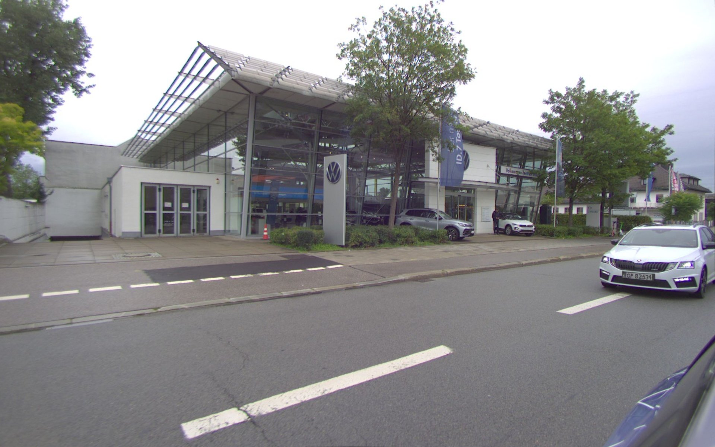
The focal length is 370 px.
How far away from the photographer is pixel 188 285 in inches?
314

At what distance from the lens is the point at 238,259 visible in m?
11.3

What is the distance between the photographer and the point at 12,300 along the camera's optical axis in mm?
6422

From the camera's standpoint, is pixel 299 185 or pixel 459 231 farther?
pixel 299 185

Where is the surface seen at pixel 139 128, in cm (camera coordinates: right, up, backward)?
(-1484, 608, -2576)

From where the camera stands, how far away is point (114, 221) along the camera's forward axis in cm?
2107

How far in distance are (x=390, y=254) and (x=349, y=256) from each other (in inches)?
70.1

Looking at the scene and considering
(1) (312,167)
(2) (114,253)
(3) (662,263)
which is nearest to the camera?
(3) (662,263)

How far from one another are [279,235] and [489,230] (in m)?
17.1

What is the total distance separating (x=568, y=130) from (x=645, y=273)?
2502cm

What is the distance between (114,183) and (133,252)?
1261 cm

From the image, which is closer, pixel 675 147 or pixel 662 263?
pixel 662 263

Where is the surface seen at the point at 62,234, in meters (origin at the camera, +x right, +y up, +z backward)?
(-26.59, -1.39, -33.87)

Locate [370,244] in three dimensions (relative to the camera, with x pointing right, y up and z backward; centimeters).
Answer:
(74, -103, -1564)

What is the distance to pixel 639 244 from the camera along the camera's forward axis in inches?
336

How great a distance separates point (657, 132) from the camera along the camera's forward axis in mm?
25316

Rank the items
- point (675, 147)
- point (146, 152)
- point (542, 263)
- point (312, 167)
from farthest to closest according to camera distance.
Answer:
1. point (146, 152)
2. point (675, 147)
3. point (312, 167)
4. point (542, 263)

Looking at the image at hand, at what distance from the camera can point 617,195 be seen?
104 ft

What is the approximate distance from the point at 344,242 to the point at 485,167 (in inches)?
610

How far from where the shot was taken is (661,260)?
7471 millimetres

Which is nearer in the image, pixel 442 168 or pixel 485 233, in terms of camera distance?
pixel 442 168

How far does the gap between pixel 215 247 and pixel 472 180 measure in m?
15.4

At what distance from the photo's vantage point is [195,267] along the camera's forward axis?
9903 millimetres
